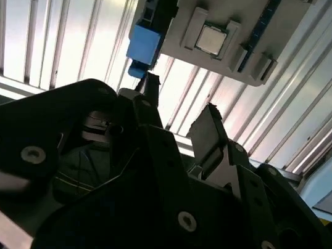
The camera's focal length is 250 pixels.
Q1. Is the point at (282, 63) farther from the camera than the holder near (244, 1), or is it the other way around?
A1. the point at (282, 63)

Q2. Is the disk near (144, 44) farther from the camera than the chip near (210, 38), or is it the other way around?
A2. the chip

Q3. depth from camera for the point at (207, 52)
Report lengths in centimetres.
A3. 33.4cm

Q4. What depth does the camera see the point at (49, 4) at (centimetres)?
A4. 31.8cm

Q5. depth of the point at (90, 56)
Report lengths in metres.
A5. 0.356m

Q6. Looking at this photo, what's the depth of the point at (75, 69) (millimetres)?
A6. 369mm

